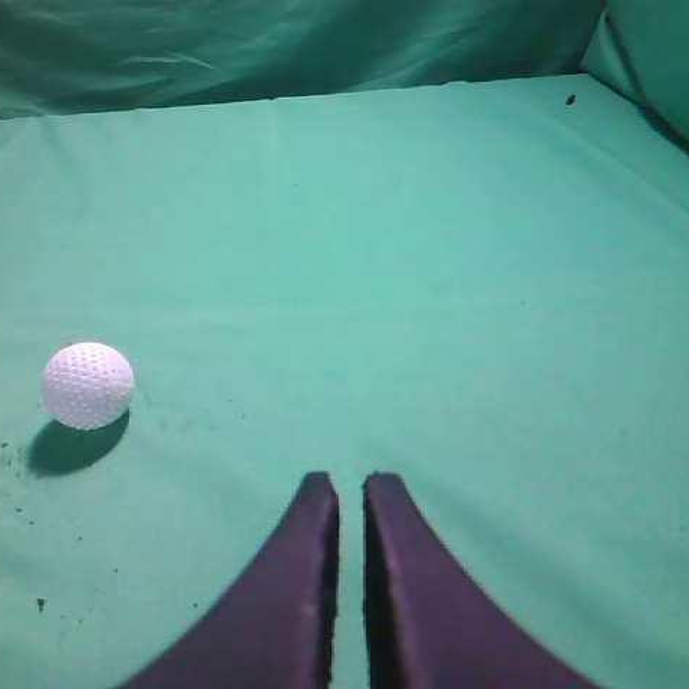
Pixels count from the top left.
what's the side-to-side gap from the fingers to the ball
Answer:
10.8cm left
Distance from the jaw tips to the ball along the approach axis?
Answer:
approx. 16.8cm
